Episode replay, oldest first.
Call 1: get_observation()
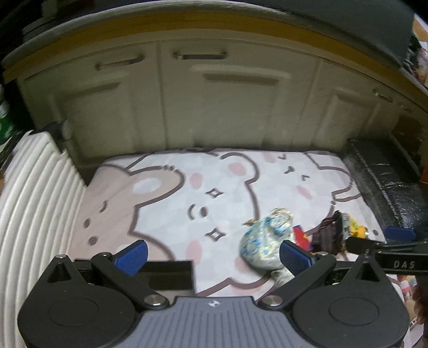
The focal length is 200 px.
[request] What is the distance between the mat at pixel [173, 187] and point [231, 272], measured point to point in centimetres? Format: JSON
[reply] {"answer_cm": 22.8}
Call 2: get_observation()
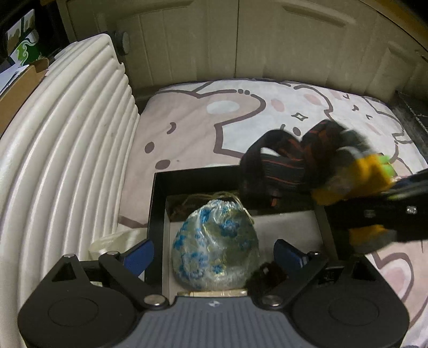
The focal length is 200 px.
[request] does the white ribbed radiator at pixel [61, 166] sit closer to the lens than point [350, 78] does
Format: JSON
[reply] {"answer": true}
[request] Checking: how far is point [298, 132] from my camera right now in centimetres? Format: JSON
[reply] {"answer_cm": 32.8}
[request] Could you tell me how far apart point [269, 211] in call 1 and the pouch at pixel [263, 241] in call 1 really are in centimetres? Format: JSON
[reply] {"answer_cm": 10.7}
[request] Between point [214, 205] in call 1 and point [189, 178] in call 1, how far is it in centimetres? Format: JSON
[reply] {"answer_cm": 9.7}
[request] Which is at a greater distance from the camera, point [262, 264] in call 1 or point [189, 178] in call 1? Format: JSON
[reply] {"answer": "point [189, 178] in call 1"}
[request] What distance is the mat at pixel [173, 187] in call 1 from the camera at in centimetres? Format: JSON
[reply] {"answer_cm": 44.7}
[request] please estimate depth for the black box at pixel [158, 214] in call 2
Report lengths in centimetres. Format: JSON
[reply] {"answer_cm": 20.4}
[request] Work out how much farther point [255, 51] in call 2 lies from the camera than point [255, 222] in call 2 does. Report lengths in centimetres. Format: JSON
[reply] {"answer_cm": 13.9}
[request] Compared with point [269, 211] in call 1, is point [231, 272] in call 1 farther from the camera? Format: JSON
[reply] {"answer": false}
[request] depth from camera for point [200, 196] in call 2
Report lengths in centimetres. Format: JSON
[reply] {"answer_cm": 24.0}
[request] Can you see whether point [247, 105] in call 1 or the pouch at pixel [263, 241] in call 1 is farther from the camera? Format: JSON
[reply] {"answer": "point [247, 105] in call 1"}
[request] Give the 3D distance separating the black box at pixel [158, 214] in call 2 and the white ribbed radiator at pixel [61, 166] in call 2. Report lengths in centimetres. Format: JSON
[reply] {"answer_cm": 11.3}
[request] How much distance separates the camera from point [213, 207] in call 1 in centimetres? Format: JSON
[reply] {"answer_cm": 41.6}
